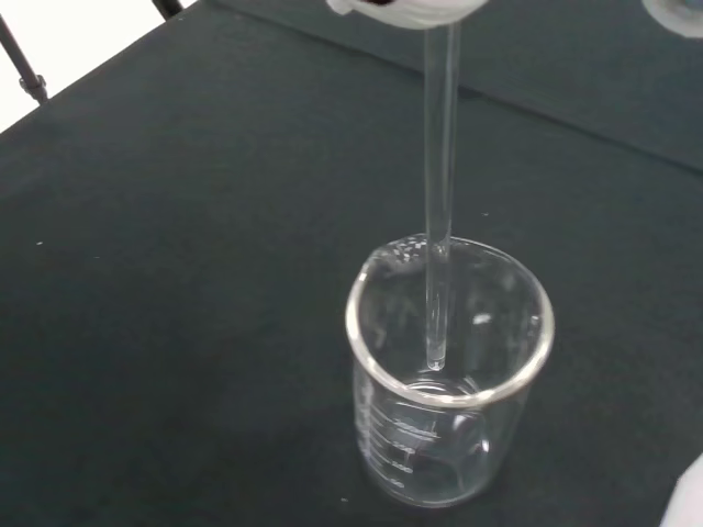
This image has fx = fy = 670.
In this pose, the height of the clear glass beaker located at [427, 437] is 9.5 centimetres.
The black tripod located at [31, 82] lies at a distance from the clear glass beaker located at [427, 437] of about 99.3 centimetres.
